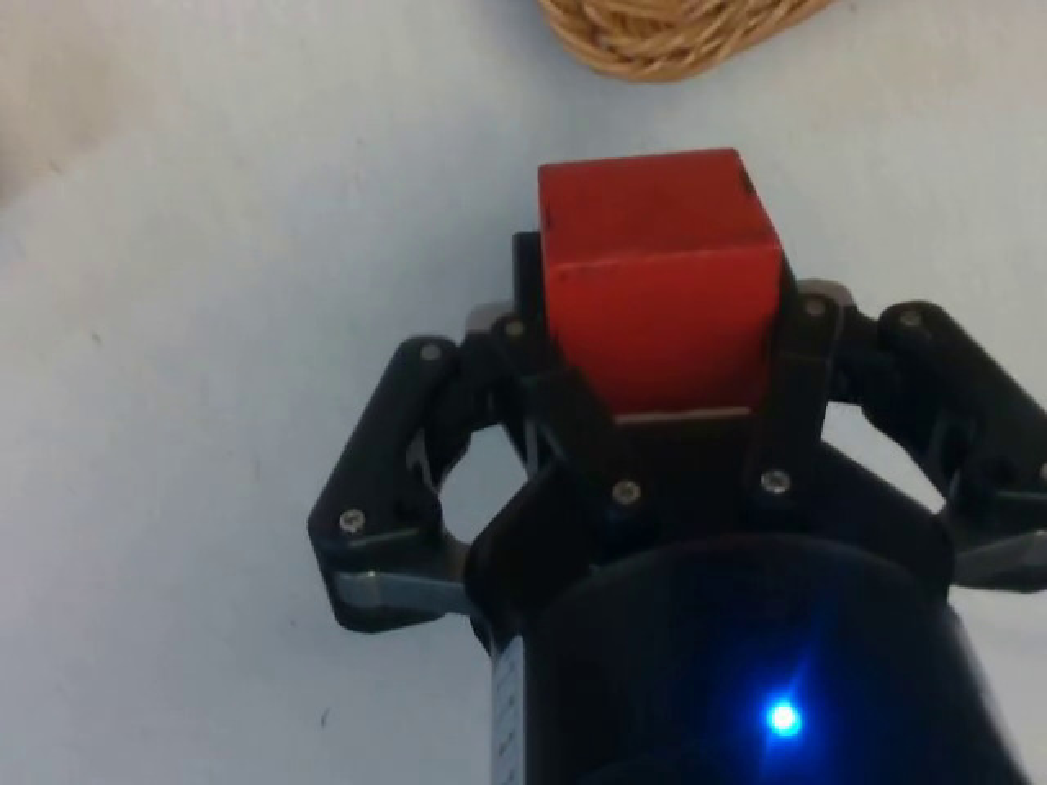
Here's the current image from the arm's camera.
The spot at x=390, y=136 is 0.000 m above the table.
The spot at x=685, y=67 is 0.064 m above the table.
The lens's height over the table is 0.338 m.
